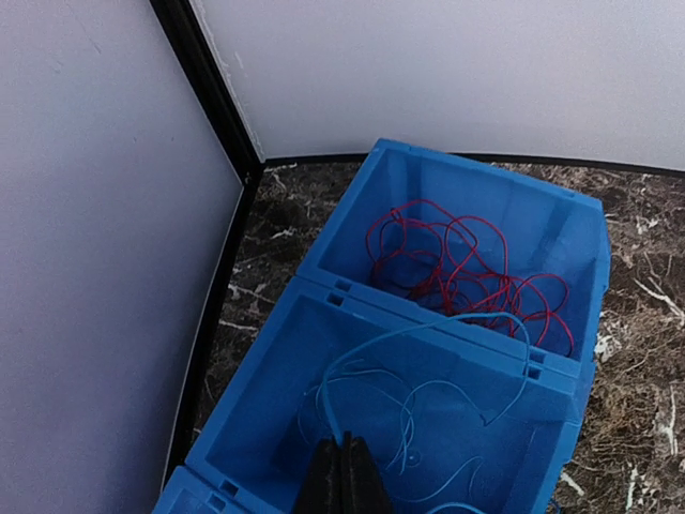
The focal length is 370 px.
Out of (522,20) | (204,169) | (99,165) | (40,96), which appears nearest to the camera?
(40,96)

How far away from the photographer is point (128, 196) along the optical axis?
1.017 ft

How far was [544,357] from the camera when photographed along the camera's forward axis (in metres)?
0.19

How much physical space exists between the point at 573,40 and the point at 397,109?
23.4 centimetres

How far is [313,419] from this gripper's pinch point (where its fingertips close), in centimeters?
23.1

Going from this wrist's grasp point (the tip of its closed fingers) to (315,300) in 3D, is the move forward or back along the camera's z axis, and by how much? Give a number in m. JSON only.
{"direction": "forward", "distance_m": 0.153}

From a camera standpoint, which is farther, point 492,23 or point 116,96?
point 492,23

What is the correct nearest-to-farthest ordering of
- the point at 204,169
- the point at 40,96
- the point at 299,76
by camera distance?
the point at 40,96 < the point at 299,76 < the point at 204,169

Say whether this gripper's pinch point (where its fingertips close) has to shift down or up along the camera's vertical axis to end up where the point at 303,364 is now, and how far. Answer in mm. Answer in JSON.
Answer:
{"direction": "down", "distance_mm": 33}

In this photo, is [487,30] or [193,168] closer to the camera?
[487,30]

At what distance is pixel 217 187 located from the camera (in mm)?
473

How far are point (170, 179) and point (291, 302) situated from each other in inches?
8.98

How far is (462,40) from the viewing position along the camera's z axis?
33.1cm

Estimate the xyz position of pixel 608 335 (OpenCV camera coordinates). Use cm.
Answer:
(27.2, 7.6, 28.7)

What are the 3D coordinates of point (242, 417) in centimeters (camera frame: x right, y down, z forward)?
(-6.2, 10.7, 22.8)

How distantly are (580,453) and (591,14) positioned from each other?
0.43m

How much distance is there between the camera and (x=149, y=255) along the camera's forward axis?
13.51 inches

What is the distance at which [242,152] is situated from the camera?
0.49 m

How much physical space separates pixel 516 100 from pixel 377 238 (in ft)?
0.82

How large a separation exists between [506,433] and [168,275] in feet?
1.21

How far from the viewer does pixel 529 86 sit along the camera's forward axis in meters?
0.36

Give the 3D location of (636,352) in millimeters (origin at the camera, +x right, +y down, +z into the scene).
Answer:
(301, 94, 270)

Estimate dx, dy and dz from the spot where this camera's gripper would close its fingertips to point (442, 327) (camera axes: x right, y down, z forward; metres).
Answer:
(0.065, -0.012, 0.124)

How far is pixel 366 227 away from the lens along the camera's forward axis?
32.5 cm

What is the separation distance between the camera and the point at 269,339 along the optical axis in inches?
9.37

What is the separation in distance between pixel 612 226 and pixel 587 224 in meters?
0.15

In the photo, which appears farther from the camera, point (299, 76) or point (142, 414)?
point (299, 76)
